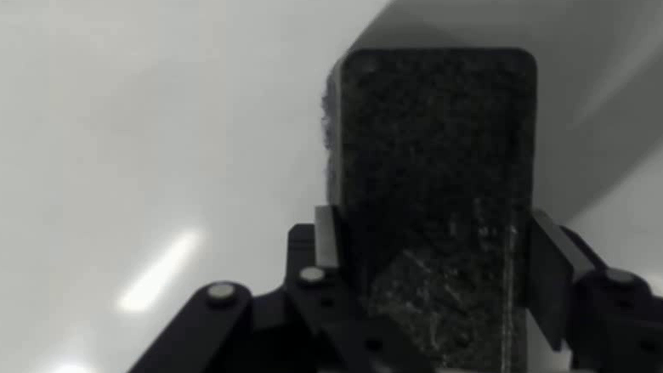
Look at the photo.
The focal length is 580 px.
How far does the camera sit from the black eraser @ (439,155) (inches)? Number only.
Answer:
6
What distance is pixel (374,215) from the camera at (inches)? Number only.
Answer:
6
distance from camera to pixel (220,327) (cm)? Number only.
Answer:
11
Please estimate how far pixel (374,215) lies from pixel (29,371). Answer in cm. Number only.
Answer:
13
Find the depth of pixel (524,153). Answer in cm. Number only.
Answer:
15
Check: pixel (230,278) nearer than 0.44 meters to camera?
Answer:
yes
